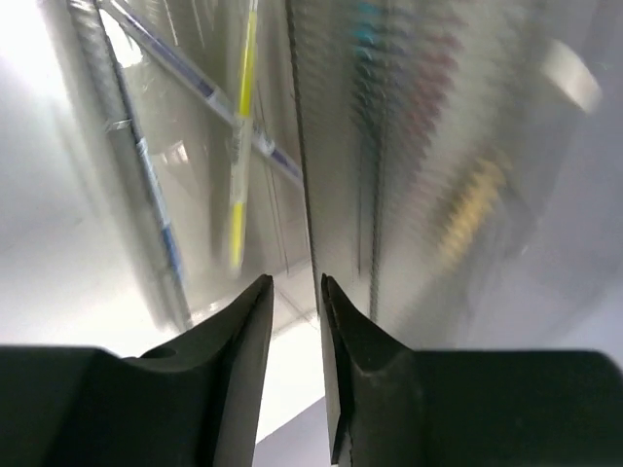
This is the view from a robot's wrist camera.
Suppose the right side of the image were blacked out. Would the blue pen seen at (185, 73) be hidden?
no
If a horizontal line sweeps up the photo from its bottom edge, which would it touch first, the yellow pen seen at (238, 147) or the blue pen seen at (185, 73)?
the yellow pen
